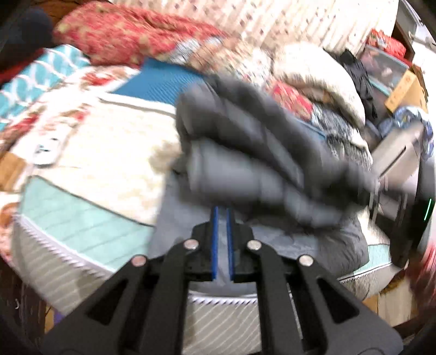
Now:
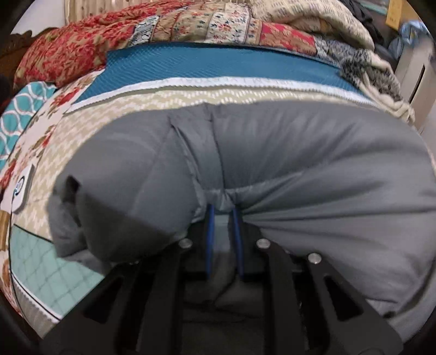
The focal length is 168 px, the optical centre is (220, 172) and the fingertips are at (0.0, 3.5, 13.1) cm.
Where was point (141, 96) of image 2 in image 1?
[174, 121]
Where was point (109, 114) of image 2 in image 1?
[150, 127]
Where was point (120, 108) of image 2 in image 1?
[158, 124]
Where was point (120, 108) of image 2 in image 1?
[158, 125]
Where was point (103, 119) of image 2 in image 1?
[144, 129]
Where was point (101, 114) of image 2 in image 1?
[140, 122]
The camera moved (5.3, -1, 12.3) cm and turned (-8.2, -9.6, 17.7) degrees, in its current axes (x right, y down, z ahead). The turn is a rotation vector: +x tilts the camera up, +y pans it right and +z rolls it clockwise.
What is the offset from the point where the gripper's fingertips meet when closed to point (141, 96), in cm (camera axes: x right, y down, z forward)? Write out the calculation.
Same point in image 1: (174, 121)
Lens distortion: too large to triangulate
Depth by eye ≈ 25.4 cm
Right of the camera ≈ -14.1 cm
Down from the camera ≈ -13.6 cm
From the fingertips = (right, down, depth) - fingertips = (-14.1, -13.6, 25.4) - (0.0, 3.5, 13.1) = (-14.1, -17.1, 12.3) cm
Between the fingers? no
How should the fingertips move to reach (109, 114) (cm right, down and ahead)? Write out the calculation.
Same point in image 1: (150, 127)
Lens distortion: too large to triangulate
Depth by eye ≈ 22.3 cm
Right of the camera ≈ -18.3 cm
Down from the camera ≈ -9.7 cm
From the fingertips = (right, down, depth) - fingertips = (-18.3, -9.7, 22.3) - (0.0, 3.5, 13.1) = (-18.3, -13.2, 9.2) cm
Between the fingers? no
